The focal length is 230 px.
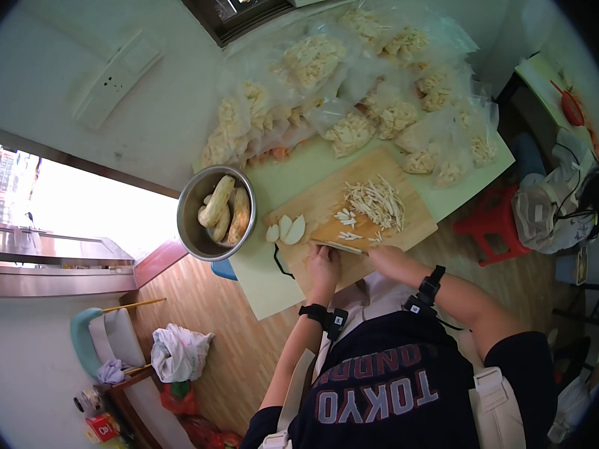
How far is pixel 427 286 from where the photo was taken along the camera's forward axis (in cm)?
36.4

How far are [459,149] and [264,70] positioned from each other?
0.53 m

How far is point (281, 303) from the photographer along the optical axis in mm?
599

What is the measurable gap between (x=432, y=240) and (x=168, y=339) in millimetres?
1675

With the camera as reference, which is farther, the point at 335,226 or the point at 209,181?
the point at 209,181

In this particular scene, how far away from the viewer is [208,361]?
4.477 feet

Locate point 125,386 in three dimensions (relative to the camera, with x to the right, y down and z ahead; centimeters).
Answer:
(-114.3, 109.3, 91.2)

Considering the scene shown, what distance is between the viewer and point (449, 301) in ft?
1.05

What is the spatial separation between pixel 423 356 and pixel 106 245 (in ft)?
8.60

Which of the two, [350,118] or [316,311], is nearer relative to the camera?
[316,311]

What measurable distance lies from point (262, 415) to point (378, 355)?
0.632 ft

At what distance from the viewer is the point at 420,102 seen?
1.777 ft

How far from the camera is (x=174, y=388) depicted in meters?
1.28

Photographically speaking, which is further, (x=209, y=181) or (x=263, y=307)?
(x=209, y=181)

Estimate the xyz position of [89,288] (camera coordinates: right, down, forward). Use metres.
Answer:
(-1.930, 0.587, 1.412)

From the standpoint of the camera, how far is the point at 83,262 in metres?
1.48

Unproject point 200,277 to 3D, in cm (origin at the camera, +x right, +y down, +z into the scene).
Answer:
(-66.9, 36.0, 144.4)

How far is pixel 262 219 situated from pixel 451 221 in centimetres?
100.0

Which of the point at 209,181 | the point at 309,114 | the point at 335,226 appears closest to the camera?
the point at 309,114

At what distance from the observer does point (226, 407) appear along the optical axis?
1.29 m

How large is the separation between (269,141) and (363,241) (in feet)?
1.16

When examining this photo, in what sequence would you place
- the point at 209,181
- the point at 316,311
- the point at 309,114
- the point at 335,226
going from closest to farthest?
1. the point at 316,311
2. the point at 309,114
3. the point at 335,226
4. the point at 209,181

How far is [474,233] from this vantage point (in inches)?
37.48
